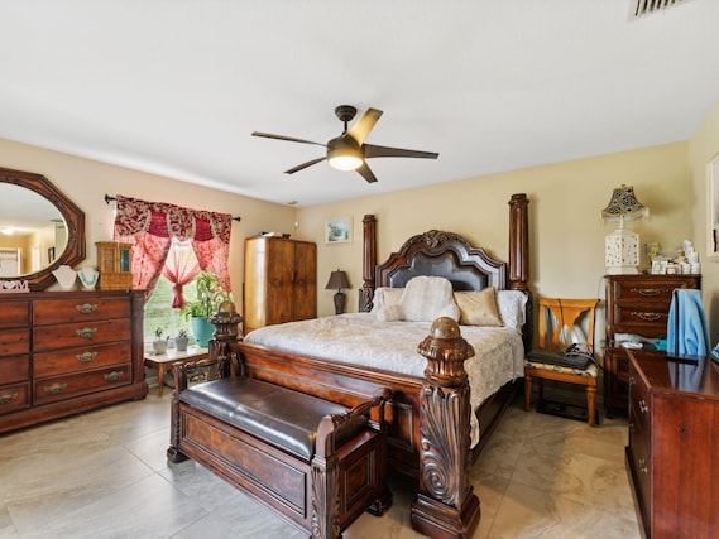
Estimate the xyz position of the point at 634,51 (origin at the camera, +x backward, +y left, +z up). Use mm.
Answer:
(-1797, -1501, 1191)

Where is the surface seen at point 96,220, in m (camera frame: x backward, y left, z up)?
(-3.52, 2.78, 0.52)

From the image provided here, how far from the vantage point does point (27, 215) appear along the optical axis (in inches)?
125

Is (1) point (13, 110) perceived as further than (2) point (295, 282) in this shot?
No

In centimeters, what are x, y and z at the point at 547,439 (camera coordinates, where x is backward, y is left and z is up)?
(-258, -147, -133)

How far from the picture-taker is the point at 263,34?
1.69m

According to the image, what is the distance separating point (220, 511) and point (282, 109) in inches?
101

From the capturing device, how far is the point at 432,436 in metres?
1.65

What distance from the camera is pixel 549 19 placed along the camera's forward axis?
5.19 ft

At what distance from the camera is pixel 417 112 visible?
2.47 m

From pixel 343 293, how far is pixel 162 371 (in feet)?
8.19

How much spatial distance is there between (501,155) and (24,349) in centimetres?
467

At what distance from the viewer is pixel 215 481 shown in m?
2.09

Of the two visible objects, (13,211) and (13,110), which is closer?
(13,110)

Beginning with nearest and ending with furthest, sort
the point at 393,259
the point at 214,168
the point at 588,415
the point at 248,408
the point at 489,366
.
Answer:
the point at 248,408, the point at 489,366, the point at 588,415, the point at 214,168, the point at 393,259

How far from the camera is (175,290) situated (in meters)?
4.26

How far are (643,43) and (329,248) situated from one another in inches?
168

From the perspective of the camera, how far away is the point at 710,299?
2423 millimetres

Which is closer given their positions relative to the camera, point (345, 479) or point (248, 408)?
point (345, 479)

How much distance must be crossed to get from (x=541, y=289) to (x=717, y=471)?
8.05 ft

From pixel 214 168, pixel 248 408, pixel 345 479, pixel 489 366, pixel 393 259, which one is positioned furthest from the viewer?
pixel 393 259

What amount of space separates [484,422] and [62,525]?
249 cm

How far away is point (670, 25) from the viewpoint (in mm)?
1623
